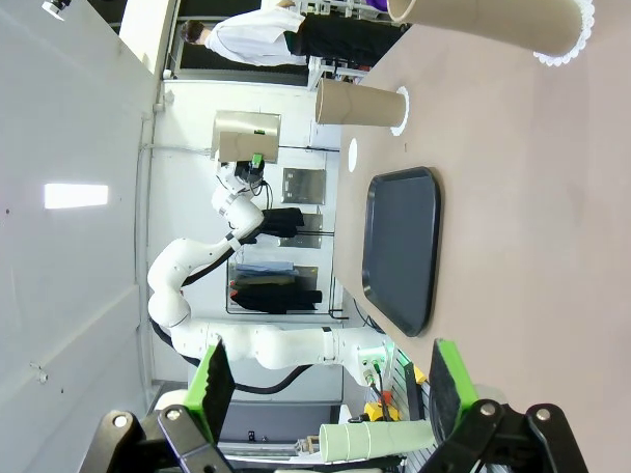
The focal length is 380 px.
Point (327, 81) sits 62.1 cm from the camera.
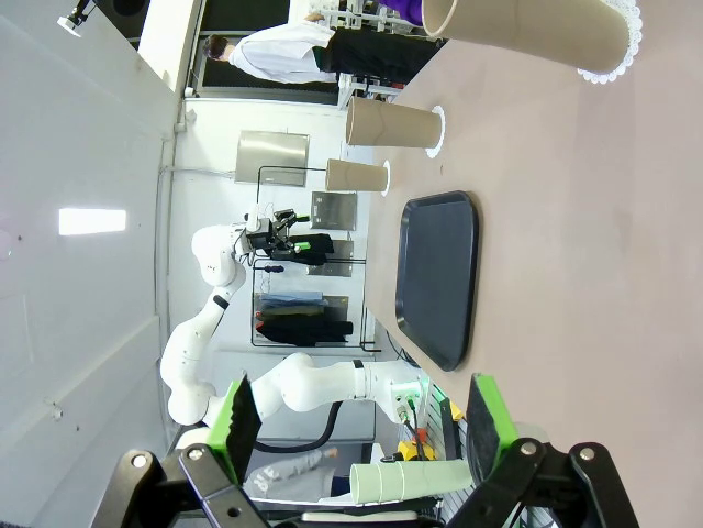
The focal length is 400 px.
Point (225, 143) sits 417.3 cm from the camera.
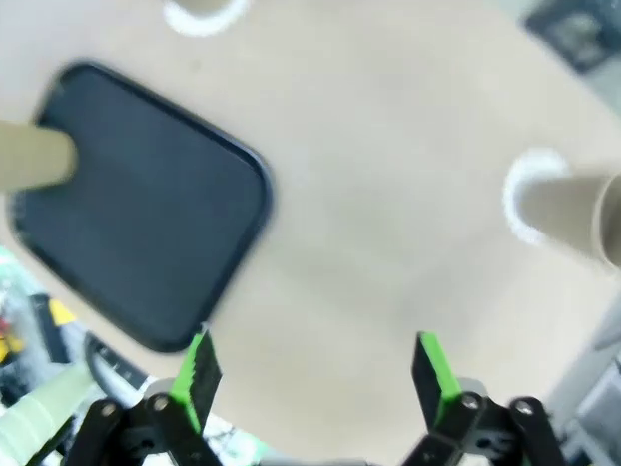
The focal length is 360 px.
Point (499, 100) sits 32.7 cm from the camera.
